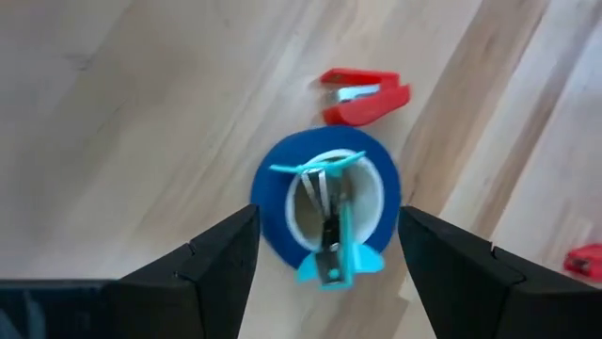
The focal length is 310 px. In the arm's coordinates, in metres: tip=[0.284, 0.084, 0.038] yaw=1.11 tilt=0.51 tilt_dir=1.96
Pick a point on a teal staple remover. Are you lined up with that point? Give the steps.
Teal staple remover: pixel (329, 231)
Spot straight below the gripper: (309, 218)
Offset right in the picture ~ 0.004 m
Offset up in the picture ~ -0.004 m
Picture right, in the arm's axes = (cos(yaw), sin(yaw)) = (cos(1.11), sin(1.11)) = (0.445, 0.896)
Picture up, in the arm's axes = (-sin(yaw), cos(yaw)) = (-0.896, 0.445)
Move = offset right * picture right + offset up * picture up = 0.004 * (0.445, 0.896) + (-0.004) * (-0.896, 0.445) = (0.005, 0.002) m
Target = tip + move = (0.284, 0.084) + (0.005, 0.002) = (0.289, 0.086) m
Distance to move = sqrt(0.005**2 + 0.002**2) = 0.005 m
Lined up (within 0.02 m)? 0.005 < 0.02, so yes
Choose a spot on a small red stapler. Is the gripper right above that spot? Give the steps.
Small red stapler: pixel (362, 94)
Spot straight below the gripper: (309, 218)
Offset right in the picture ~ 0.029 m
Offset up in the picture ~ 0.058 m
Picture right, in the arm's axes = (cos(yaw), sin(yaw)) = (cos(1.11), sin(1.11)) = (0.445, 0.896)
Picture up, in the arm's axes = (-sin(yaw), cos(yaw)) = (-0.896, 0.445)
Move = offset right * picture right + offset up * picture up = 0.029 * (0.445, 0.896) + 0.058 * (-0.896, 0.445) = (-0.039, 0.052) m
Target = tip + move = (0.284, 0.084) + (-0.039, 0.052) = (0.245, 0.136) m
Distance to move = sqrt((-0.039)**2 + 0.052**2) = 0.065 m
Lined up (within 0.02 m)? 0.065 >= 0.02, so no
